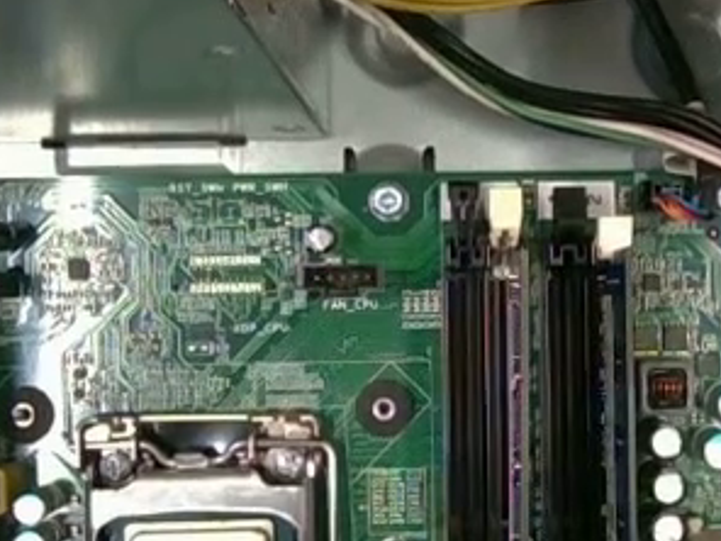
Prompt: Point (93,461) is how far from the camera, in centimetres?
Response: Looks like 20.6 centimetres.

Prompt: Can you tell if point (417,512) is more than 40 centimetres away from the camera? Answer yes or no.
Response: no

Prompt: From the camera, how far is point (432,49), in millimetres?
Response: 197 millimetres or so.

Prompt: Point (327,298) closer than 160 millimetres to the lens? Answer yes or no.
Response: no

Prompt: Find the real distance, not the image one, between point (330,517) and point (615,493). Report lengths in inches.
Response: Roughly 2.3 inches.

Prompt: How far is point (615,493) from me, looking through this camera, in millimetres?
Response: Approximately 189 millimetres.

